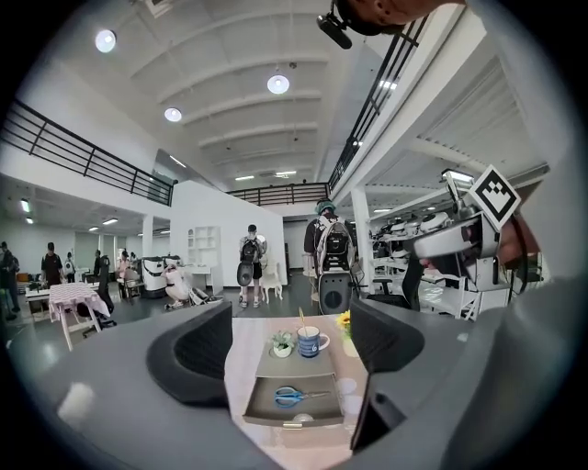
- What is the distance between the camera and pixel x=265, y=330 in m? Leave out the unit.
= 0.63
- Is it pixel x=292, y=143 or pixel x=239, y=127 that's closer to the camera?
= pixel x=239, y=127
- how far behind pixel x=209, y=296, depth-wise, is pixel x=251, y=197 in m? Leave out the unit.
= 2.51
